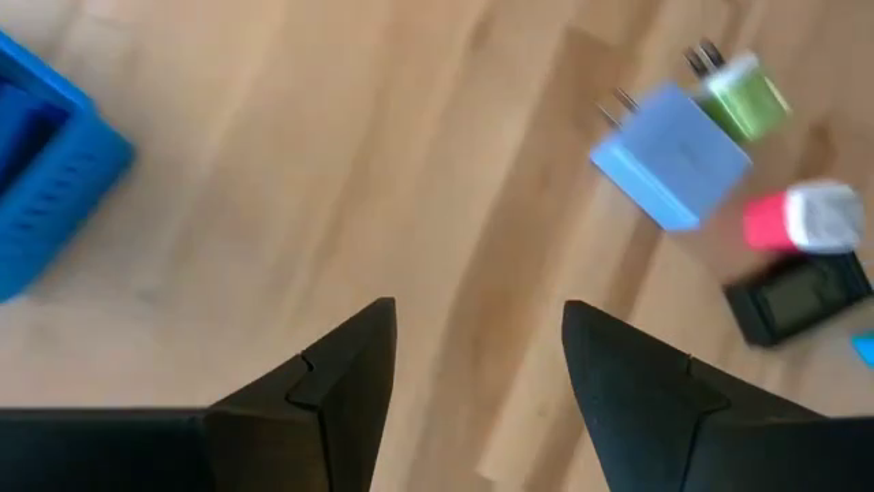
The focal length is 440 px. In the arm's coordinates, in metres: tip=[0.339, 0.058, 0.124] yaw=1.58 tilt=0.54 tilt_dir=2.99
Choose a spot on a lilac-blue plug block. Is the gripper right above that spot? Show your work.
Lilac-blue plug block: at (672, 170)
Going straight down, the gripper lands at: (440, 329)
Gap right in the picture ≈ 0.104 m
Gap up in the picture ≈ 0.071 m
Picture right, in the arm's axes = (cos(yaw), sin(yaw)) = (cos(1.58), sin(1.58)) = (-0.009, 1.000)
Picture up, in the arm's axes = (-sin(yaw), cos(yaw)) = (-1.000, -0.009)
Move = gap right × picture right + gap up × picture up = 0.104 × (-0.009, 1.000) + 0.071 × (-1.000, -0.009) = (-0.072, 0.103) m
New position = tip + move = (0.339, 0.058) + (-0.072, 0.103) = (0.267, 0.161) m
Length of the move = √((-0.072)² + 0.103²) = 0.126 m
Lined up (within 0.02 m)? 0.126 ≥ 0.02, so no
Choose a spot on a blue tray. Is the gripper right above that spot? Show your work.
Blue tray: at (48, 157)
Going straight down, the gripper lands at: (440, 329)
Gap right in the picture ≈ -0.147 m
Gap up in the picture ≈ 0.061 m
Picture right, in the arm's axes = (cos(yaw), sin(yaw)) = (cos(1.58), sin(1.58)) = (-0.009, 1.000)
Picture up, in the arm's axes = (-sin(yaw), cos(yaw)) = (-1.000, -0.009)
Move = gap right × picture right + gap up × picture up = -0.147 × (-0.009, 1.000) + 0.061 × (-1.000, -0.009) = (-0.060, -0.148) m
New position = tip + move = (0.339, 0.058) + (-0.060, -0.148) = (0.279, -0.090) m
Length of the move = √((-0.060)² + (-0.148)²) = 0.160 m
Lined up (within 0.02 m)? 0.160 ≥ 0.02, so no
